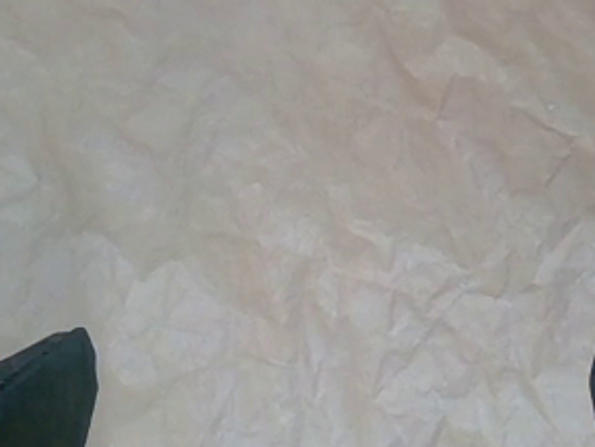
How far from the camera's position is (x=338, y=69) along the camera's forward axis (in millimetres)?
393

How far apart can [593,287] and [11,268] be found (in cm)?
26.1

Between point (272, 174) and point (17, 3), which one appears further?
point (272, 174)

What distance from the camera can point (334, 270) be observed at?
37.1cm

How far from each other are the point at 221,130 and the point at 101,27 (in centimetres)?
6.1

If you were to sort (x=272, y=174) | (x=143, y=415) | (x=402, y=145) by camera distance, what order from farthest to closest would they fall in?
(x=402, y=145) > (x=272, y=174) > (x=143, y=415)

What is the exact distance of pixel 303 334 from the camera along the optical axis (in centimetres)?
36.1

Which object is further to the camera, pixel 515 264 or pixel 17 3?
pixel 515 264

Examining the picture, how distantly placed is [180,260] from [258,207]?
4.0cm

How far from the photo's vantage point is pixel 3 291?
32.0 centimetres

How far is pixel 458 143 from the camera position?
1.335 ft

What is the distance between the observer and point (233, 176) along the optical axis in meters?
0.36

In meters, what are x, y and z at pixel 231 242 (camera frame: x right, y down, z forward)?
(-0.026, 0.008, 0.357)

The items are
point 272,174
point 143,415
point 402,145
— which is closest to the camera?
point 143,415

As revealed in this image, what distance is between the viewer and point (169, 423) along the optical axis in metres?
0.34

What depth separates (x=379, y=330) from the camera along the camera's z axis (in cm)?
37.4

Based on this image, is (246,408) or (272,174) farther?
(272,174)

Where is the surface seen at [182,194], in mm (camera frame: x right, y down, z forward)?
(-45, -11, 353)

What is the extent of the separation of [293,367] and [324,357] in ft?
0.05

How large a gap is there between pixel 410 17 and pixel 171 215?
0.496 feet

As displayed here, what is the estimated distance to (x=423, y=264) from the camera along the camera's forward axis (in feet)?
1.27

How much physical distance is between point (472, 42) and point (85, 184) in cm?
19.8

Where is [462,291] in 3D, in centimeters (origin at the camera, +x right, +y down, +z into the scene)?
(7.4, 3.0, 39.1)
